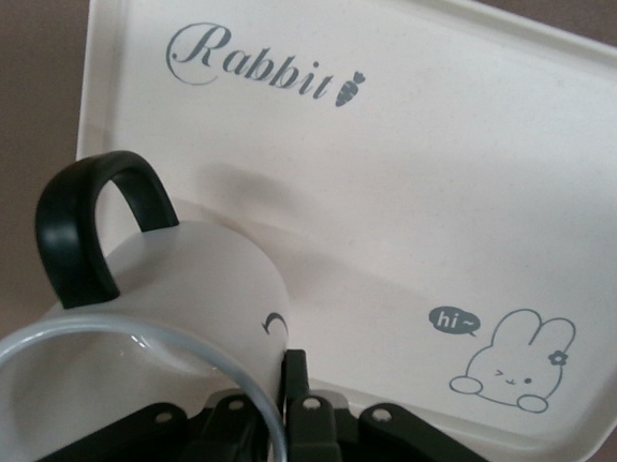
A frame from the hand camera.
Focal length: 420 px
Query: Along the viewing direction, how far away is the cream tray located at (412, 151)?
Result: 7.5 inches from the camera.
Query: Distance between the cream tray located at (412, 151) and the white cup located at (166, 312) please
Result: Around 5.2 inches.
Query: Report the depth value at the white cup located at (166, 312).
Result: Approximately 4.4 inches.
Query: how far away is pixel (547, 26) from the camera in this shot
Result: I'd say 6.7 inches.
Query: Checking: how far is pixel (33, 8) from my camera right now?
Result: I'd estimate 7.2 inches.
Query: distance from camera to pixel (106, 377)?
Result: Its depth is about 6.8 inches.
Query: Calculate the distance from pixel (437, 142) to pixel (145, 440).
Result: Around 6.3 inches, point to point.
